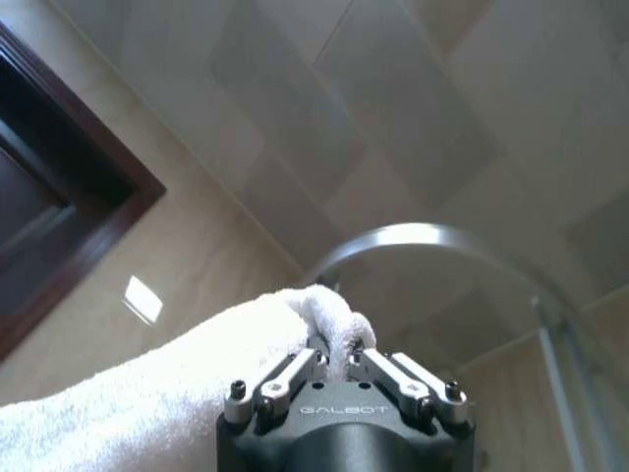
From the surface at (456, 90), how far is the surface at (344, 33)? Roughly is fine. about 40 centimetres
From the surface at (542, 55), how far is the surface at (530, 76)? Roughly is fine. about 5 centimetres
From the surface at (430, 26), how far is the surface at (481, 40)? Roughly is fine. about 15 centimetres
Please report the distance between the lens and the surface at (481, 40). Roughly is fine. about 97 centimetres
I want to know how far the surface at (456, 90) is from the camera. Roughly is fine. about 104 centimetres
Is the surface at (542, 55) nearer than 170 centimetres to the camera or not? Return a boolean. true
